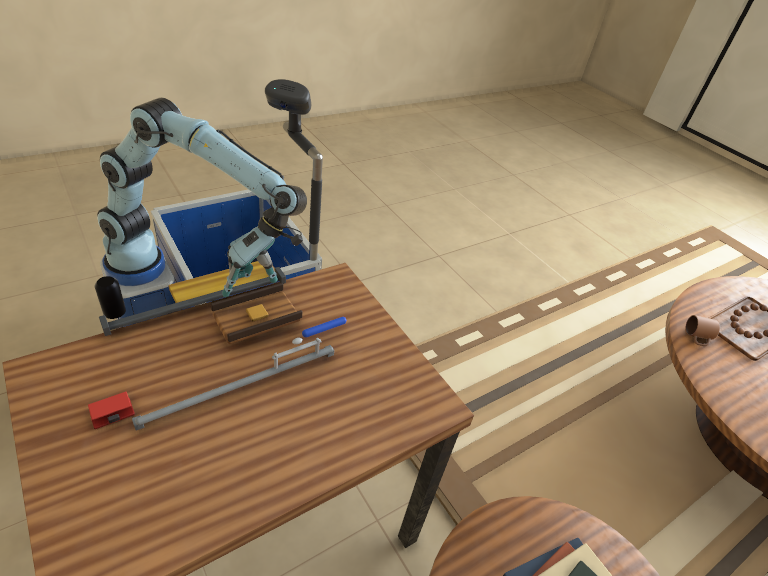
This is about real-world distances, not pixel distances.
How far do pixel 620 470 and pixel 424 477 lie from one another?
1098 mm

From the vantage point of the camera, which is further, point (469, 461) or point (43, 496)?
point (469, 461)

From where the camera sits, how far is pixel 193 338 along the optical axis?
1.471 m

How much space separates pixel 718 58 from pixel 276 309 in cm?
511.3

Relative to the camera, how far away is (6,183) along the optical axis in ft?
10.593

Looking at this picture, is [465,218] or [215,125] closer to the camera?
[465,218]

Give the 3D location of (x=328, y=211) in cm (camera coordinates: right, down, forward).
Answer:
(-36.3, -50.1, 344.6)

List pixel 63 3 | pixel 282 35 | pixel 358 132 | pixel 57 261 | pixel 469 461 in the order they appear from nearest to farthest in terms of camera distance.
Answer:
pixel 469 461 → pixel 57 261 → pixel 63 3 → pixel 282 35 → pixel 358 132

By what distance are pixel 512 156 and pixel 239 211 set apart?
9.208 ft

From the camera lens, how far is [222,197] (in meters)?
2.216

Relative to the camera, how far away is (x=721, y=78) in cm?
474.2

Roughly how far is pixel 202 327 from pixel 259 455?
1.482ft

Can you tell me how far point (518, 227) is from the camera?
11.792 feet

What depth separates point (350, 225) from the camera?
3.360 meters

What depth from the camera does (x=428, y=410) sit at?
4.561 feet

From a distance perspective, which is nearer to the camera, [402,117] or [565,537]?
[565,537]

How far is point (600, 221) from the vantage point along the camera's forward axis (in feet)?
12.443

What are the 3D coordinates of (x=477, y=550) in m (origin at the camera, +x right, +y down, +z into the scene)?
(0.257, 0.721, 1.446)

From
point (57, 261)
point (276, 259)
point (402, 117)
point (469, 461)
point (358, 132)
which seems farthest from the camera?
point (402, 117)

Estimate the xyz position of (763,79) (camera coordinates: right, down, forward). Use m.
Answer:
(3.228, -1.774, 4.477)

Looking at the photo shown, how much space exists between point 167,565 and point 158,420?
1.134ft

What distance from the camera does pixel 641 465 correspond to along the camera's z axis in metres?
2.264

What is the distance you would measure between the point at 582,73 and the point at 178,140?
5.847m
